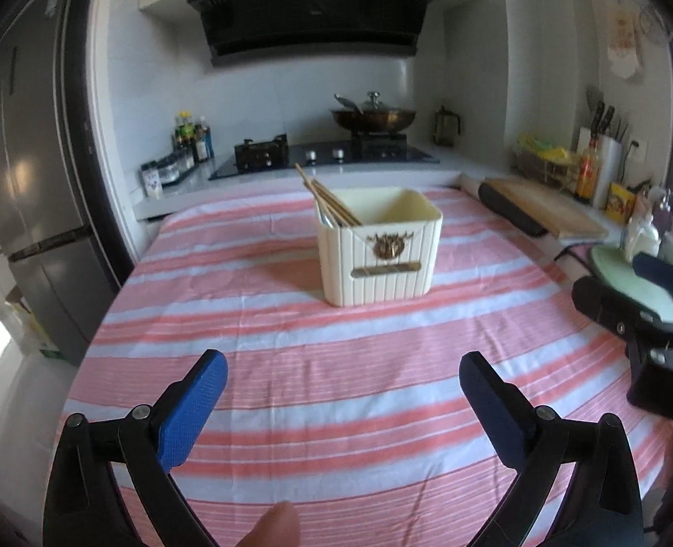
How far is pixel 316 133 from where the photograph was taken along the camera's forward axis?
115.5 cm

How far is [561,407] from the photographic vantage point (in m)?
0.219

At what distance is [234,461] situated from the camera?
212 millimetres

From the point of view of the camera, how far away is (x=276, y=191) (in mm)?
707

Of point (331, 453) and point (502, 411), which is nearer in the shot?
point (502, 411)

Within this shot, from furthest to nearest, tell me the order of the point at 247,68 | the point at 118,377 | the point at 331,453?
the point at 247,68 → the point at 118,377 → the point at 331,453

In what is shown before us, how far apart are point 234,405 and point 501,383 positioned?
10.73 inches

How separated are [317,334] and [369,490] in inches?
7.98

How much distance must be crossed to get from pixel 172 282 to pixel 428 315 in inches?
17.18

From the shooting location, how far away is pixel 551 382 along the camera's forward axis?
0.250 m

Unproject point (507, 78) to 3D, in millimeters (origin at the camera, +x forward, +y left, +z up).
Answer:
(640, -582, 674)

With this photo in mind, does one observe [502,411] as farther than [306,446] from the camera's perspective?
No

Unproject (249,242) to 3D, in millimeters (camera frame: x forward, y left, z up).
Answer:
(539, 175, 62)

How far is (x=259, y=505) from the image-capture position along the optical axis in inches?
6.92

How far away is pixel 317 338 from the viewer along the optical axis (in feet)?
1.121

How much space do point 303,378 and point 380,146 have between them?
85.0 cm

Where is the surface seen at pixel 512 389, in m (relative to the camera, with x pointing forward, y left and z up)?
(0.075, -0.059, -0.039)

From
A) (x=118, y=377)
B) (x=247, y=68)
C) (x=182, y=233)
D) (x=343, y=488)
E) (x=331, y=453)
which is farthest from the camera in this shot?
(x=247, y=68)

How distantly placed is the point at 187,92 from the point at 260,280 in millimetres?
1112

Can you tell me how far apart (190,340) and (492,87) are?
116.6cm

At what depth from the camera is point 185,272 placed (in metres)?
0.467

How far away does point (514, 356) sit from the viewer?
292mm

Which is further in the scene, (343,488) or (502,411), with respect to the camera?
(343,488)
